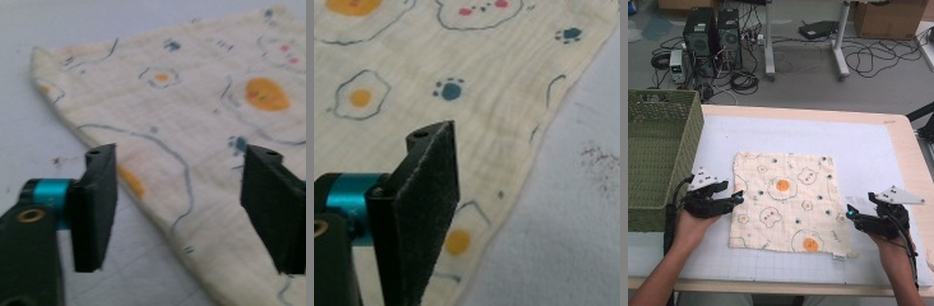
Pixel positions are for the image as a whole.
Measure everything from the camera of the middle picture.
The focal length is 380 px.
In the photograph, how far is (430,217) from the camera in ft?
0.286

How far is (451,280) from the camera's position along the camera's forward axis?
0.140 m

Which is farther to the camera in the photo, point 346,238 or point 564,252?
point 564,252

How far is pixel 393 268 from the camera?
74 millimetres

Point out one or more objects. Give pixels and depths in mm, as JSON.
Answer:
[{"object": "cloth", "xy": [341, 35], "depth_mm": 230}]

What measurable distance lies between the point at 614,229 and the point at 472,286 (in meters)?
0.056

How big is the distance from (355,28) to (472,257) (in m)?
0.158

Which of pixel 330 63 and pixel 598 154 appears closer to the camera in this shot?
pixel 598 154

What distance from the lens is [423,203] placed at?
0.276 ft

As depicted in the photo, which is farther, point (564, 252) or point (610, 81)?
point (610, 81)

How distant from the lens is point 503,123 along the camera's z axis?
0.177 metres

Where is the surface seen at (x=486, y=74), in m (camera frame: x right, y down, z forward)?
(0.011, -0.041, 0.197)

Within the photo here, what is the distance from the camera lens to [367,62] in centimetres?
21.4

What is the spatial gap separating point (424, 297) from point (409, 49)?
0.134m

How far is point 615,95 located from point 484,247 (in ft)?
0.319

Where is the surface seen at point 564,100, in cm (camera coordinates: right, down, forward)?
(4.8, -2.6, 18.0)

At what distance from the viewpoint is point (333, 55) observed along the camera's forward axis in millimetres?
221

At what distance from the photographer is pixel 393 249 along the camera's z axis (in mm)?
73
